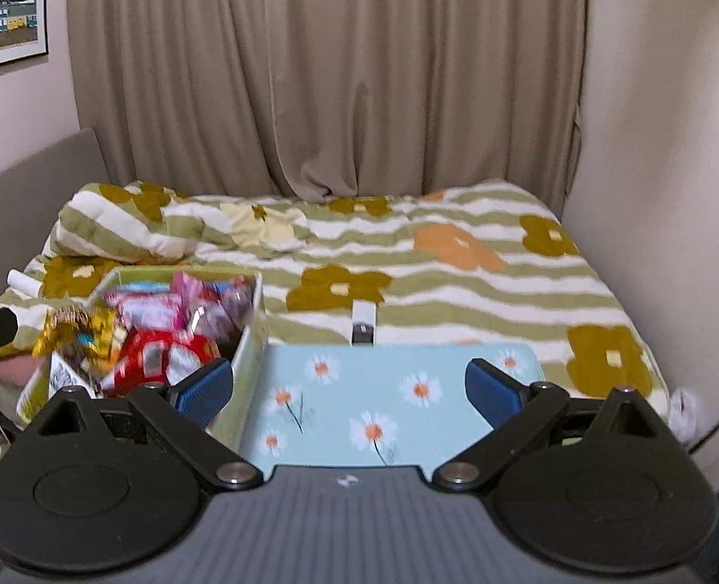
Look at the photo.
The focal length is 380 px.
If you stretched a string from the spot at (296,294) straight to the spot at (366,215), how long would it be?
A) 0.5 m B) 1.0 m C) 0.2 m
A) 0.5 m
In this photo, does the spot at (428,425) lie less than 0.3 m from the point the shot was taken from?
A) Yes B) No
B) No
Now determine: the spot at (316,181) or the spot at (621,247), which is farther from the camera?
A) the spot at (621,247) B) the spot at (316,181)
B) the spot at (316,181)
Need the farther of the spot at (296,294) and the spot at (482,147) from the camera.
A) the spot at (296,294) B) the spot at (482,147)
B) the spot at (482,147)
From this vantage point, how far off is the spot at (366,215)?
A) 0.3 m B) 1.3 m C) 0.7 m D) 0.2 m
B) 1.3 m
